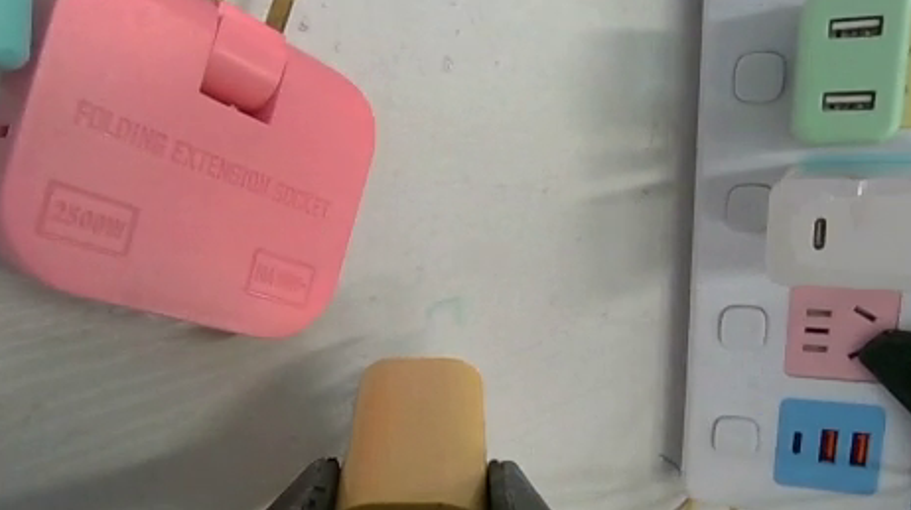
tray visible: False
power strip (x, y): 744,121
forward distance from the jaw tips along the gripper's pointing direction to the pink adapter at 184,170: 0.03 metres
